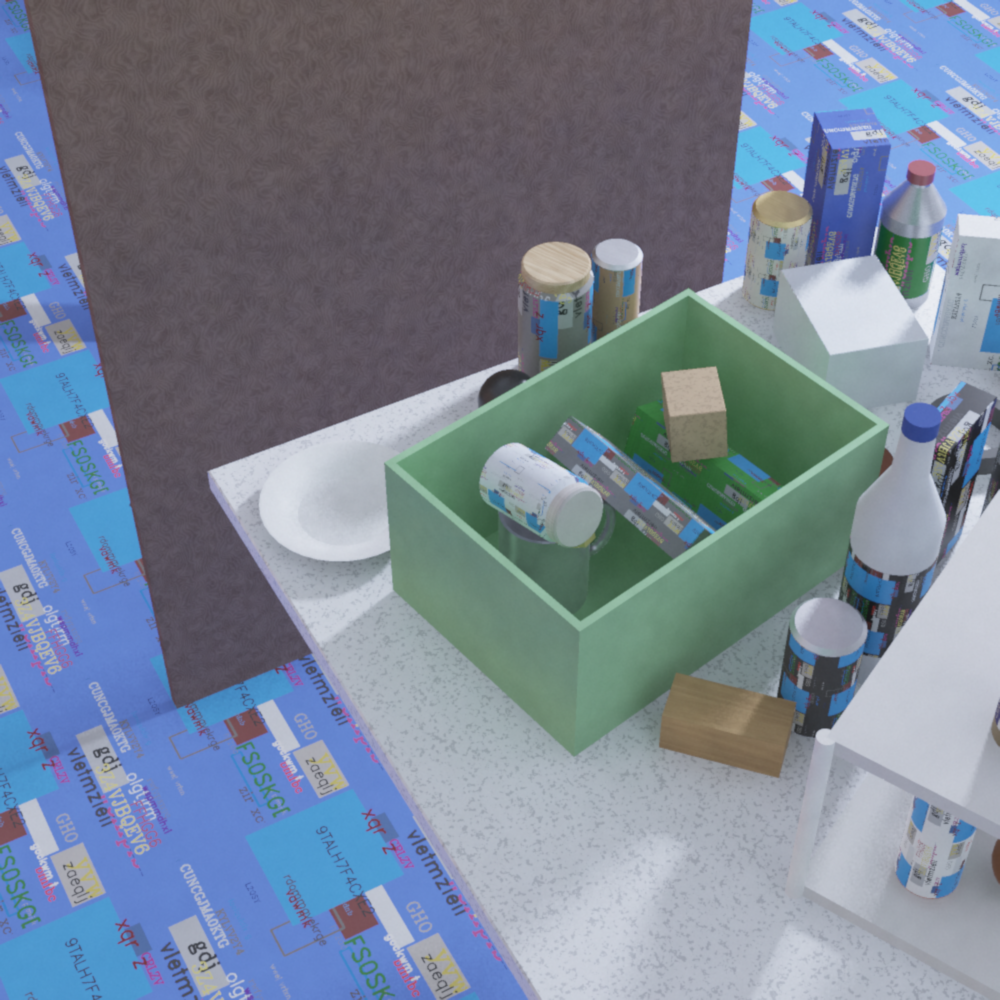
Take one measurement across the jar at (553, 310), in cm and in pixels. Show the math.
True span ≈ 7.5 cm
Endpoints: (518, 310), (591, 310)
Span in pixels = 591 - 518 = 73 px
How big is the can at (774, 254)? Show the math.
True span ≈ 13.2 cm
Endpoints: (767, 309), (784, 191)
Span in pixels = √((784 - 767)² + (309 - 191)²) = 119 px
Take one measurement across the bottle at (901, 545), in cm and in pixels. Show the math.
True span ≈ 7.4 cm
Endpoints: (850, 535), (937, 552)
Span in pixels = √((937 - 850)² + (552 - 535)²) = 89 px
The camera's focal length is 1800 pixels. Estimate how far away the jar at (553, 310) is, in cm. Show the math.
Distance = focal length · true span / span in pixels = 1800 · 7.5 / 73 = 184.9 cm
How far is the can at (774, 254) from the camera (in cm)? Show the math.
Distance = focal length · true span / span in pixels = 1800 · 13.2 / 119 = 199.7 cm
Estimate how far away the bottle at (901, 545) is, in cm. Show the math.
Distance = focal length · true span / span in pixels = 1800 · 7.4 / 89 = 149.7 cm
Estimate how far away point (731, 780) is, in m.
1.567
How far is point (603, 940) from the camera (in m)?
1.456
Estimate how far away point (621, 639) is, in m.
1.519
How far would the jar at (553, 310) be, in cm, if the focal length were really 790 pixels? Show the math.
Distance = focal length · true span / span in pixels = 790 · 7.5 / 73 = 81.2 cm
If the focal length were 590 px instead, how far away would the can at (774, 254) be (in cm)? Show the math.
Distance = focal length · true span / span in pixels = 590 · 13.2 / 119 = 65.4 cm
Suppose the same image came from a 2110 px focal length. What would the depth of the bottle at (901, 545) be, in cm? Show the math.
Distance = focal length · true span / span in pixels = 2110 · 7.4 / 89 = 175.4 cm
